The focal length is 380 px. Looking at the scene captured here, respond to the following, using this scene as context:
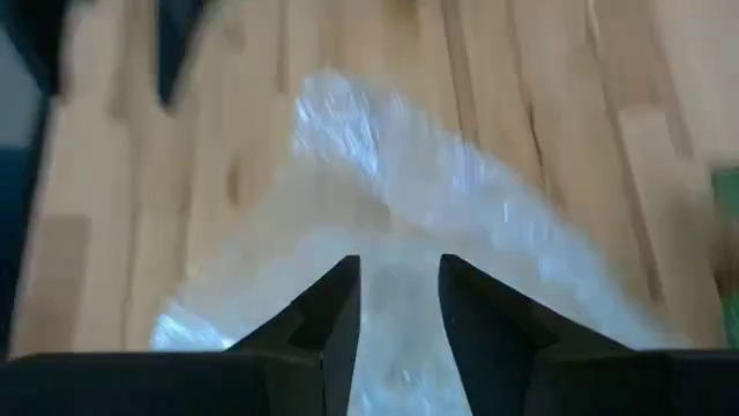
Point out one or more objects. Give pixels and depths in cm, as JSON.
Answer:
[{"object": "wrap", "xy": [393, 208], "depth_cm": 33.5}]

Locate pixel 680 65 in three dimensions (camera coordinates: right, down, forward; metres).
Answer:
(0.316, -0.146, 0.376)

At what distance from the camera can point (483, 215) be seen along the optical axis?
0.333m

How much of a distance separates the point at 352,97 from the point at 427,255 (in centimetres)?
16.9

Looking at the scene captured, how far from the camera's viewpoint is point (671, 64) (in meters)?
0.377

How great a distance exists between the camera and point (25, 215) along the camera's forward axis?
333 mm

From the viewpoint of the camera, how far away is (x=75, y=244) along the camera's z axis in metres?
0.325

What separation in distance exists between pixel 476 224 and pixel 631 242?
136mm

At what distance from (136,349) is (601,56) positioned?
0.510 m

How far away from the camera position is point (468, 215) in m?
0.333

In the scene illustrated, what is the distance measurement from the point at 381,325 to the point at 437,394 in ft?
0.220

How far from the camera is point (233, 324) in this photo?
1.000ft

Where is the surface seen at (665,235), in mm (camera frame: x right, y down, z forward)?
(261, 22, 326)

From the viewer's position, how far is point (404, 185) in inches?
13.44

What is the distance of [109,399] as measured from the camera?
35mm
